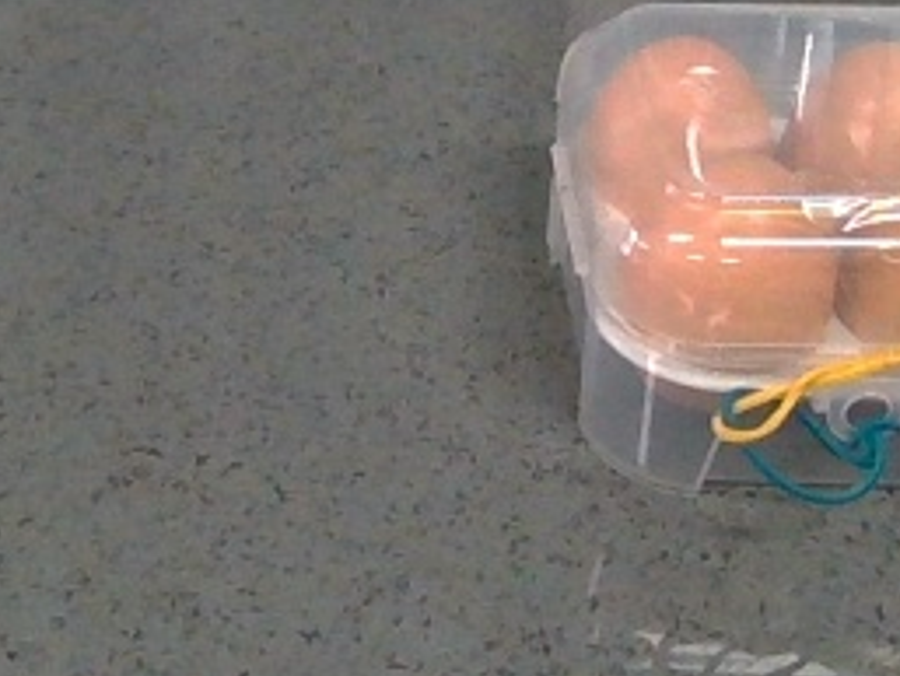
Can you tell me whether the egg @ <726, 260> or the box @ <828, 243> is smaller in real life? egg
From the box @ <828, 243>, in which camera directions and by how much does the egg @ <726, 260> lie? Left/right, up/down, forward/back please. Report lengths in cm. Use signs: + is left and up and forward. [1.9, -0.3, 0.0]
